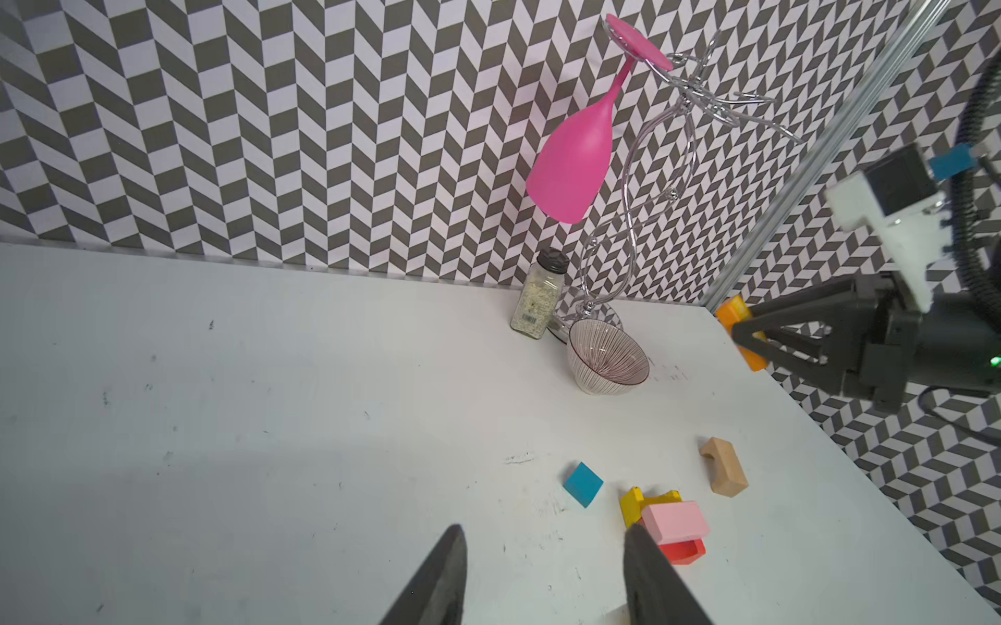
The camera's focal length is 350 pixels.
the spice jar length estimate (inches)	4.7
viewer distance to the pink slab located at (675, 522) (inches)	12.7
the spice jar grip opening (inches)	2.0
camera range to the yellow block located at (634, 502) (inches)	13.8
the teal block located at (582, 485) camera range (inches)	13.7
